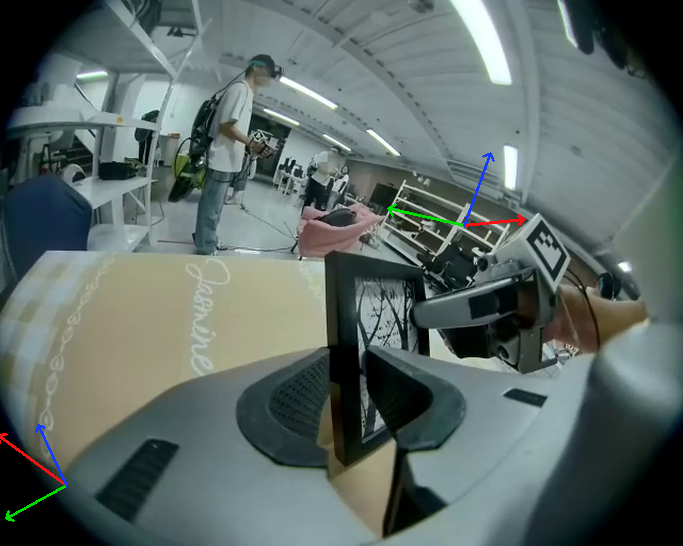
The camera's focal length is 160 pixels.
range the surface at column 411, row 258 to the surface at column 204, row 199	14.0 feet
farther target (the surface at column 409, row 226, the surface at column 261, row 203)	the surface at column 409, row 226
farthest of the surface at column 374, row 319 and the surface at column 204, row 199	the surface at column 204, row 199
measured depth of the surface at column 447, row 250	10.6 feet
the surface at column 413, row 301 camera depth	0.5 feet
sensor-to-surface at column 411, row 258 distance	13.5 feet
